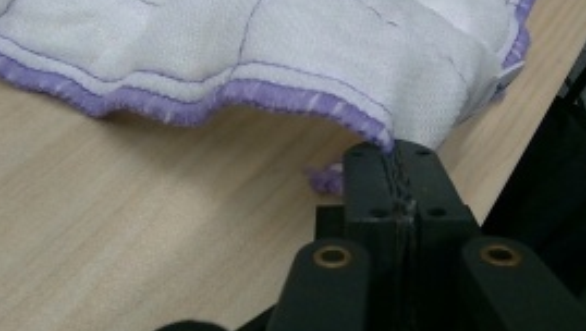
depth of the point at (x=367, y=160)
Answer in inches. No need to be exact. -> Close to 4 inches.
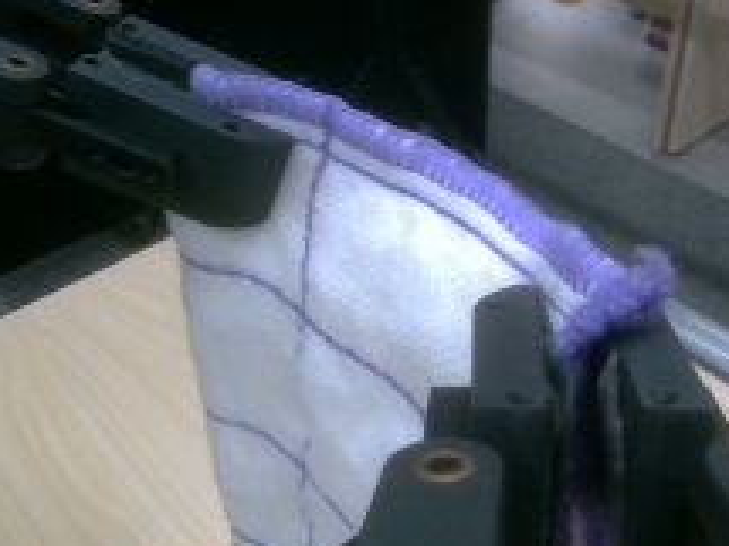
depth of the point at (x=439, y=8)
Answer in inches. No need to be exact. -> Close to 57 inches.
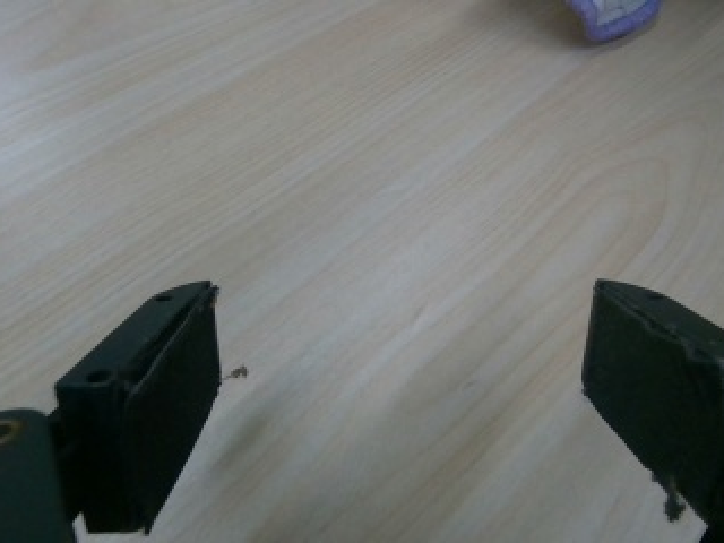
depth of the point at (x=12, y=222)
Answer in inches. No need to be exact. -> Close to 6 inches.
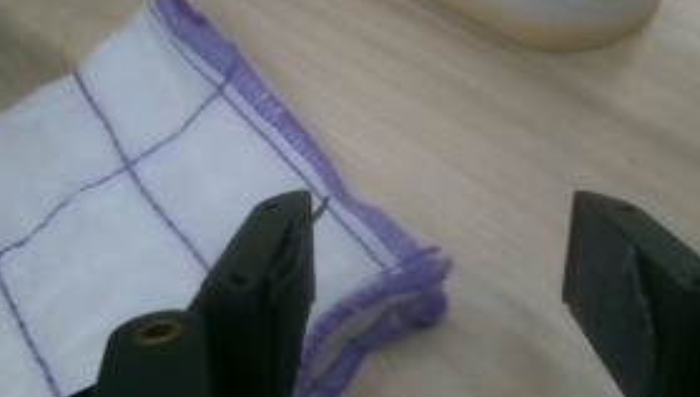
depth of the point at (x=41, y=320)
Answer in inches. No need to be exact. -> Close to 6 inches.
